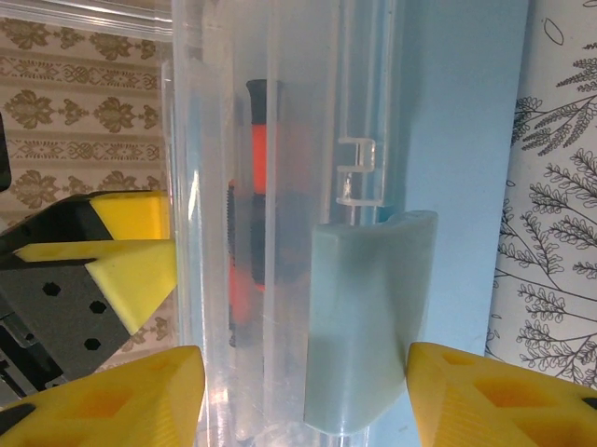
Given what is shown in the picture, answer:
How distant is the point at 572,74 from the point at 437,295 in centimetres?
9.5

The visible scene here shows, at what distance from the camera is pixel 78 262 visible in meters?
0.138

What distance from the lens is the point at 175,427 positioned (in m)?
0.075

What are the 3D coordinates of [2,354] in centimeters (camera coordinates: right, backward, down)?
(-12.1, -14.6, 5.3)

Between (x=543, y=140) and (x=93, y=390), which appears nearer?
(x=93, y=390)

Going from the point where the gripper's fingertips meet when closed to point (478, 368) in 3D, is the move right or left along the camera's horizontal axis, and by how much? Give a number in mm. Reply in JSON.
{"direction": "right", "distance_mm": 35}

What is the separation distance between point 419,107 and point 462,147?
0.082 feet

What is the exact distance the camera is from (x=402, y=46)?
109mm

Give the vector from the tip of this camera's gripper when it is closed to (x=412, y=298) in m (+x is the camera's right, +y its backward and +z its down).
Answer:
(0.030, -0.007, -0.015)

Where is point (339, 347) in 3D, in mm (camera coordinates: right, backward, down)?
(9, -90, 31)

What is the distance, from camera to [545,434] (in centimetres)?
5.9

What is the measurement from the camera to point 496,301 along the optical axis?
6.47 inches

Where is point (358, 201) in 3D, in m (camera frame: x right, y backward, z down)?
(0.017, -0.106, -0.006)

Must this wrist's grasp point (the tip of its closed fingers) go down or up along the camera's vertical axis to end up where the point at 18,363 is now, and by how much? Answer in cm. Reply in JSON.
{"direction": "down", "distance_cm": 2.3}

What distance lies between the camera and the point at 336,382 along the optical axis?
3.54 inches

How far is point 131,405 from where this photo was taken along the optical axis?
0.209 ft

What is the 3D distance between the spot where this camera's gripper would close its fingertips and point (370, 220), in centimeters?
4.4

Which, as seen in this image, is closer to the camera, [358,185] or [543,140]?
[358,185]

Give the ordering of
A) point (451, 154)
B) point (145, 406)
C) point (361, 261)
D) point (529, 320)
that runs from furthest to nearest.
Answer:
1. point (529, 320)
2. point (451, 154)
3. point (361, 261)
4. point (145, 406)

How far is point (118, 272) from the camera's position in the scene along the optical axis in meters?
0.142

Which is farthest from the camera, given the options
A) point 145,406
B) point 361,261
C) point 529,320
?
point 529,320

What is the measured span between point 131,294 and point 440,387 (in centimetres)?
12.1

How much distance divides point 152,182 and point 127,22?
0.303 meters

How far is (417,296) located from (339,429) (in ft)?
0.133

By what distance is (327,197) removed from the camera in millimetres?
107

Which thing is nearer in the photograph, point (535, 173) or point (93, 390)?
point (93, 390)

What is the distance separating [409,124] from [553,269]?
86mm
